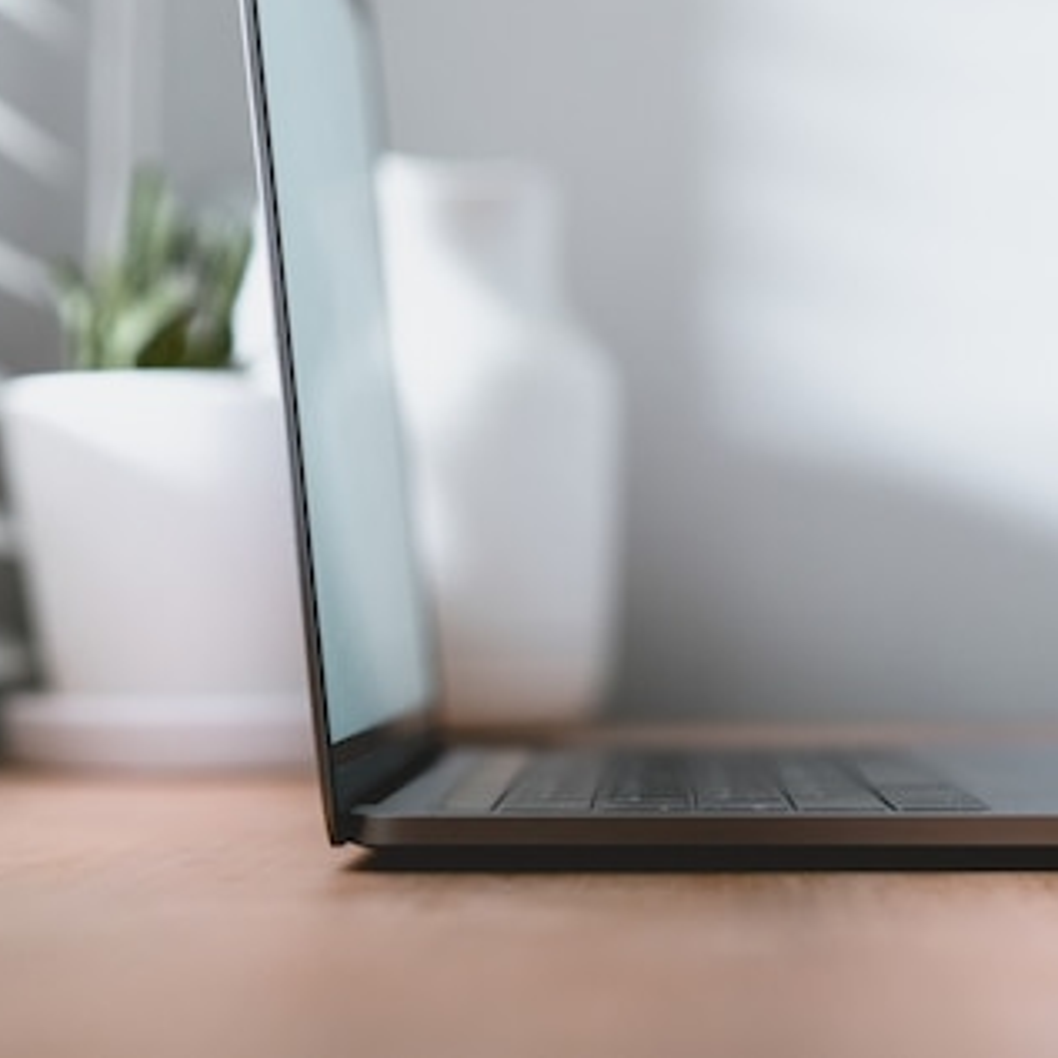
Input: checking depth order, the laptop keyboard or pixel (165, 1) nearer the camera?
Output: the laptop keyboard
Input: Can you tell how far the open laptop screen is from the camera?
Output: 763 millimeters
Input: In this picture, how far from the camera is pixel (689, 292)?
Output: 1081 millimeters
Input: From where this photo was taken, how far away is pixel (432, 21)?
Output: 1086 millimeters
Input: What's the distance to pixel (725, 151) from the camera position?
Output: 1083 millimeters
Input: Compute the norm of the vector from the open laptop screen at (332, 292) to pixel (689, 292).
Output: 326 millimeters
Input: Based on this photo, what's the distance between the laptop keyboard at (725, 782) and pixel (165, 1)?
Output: 449 millimeters
